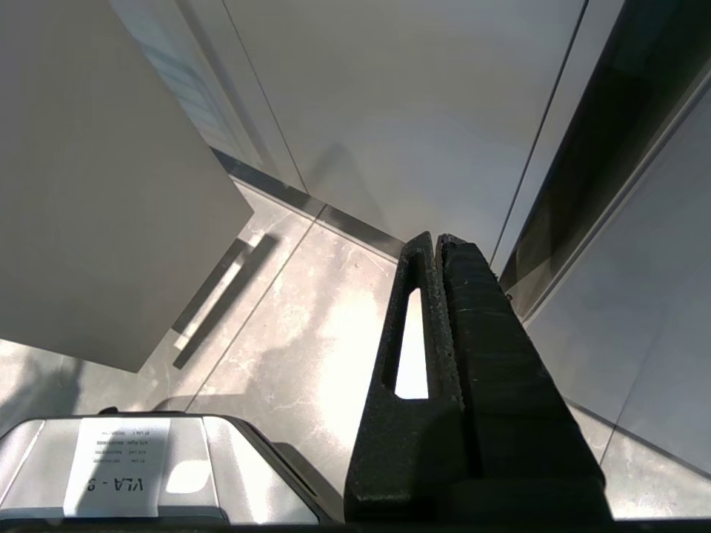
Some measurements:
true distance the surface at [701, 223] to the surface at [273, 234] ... 72 cm.
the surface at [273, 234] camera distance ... 91 cm.
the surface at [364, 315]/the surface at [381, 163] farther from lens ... The surface at [364, 315].
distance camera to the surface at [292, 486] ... 51 cm.
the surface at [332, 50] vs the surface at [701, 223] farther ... The surface at [332, 50].
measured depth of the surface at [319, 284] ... 86 cm.
